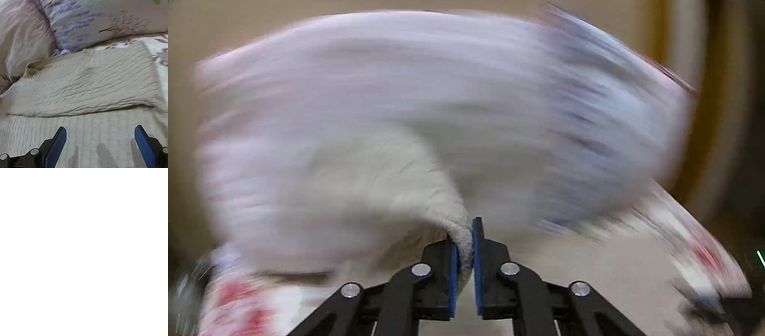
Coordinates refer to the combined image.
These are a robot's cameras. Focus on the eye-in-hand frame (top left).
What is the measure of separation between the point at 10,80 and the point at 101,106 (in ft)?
1.175

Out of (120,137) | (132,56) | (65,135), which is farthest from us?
(132,56)

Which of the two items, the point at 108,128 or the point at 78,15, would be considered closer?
the point at 108,128

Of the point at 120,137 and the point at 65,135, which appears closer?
the point at 65,135

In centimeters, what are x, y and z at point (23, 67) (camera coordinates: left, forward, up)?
(18.7, 32.0, 5.4)

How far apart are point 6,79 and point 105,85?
0.378m

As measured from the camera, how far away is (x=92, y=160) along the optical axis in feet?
0.431

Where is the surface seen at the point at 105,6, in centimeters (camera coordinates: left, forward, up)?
(-4.3, 22.8, 18.5)

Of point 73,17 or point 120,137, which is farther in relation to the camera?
point 73,17

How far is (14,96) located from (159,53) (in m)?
0.409

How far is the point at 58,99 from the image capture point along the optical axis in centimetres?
21.9

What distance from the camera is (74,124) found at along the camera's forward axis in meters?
0.177

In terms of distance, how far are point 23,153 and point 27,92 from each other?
6.67 inches

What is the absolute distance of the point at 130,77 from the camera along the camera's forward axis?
0.591 feet

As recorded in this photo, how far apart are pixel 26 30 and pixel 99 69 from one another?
0.256 meters

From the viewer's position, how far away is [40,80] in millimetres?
302

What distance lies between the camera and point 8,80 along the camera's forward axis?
37.2cm

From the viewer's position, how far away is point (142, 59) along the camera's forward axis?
0.195 m

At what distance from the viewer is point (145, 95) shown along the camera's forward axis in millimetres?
148

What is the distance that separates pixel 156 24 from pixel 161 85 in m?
0.188

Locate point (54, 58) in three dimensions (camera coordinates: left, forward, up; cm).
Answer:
(8.4, 31.3, 7.2)

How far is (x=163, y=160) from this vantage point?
5.3 cm

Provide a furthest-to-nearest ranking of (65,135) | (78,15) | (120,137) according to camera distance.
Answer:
(78,15) > (120,137) > (65,135)
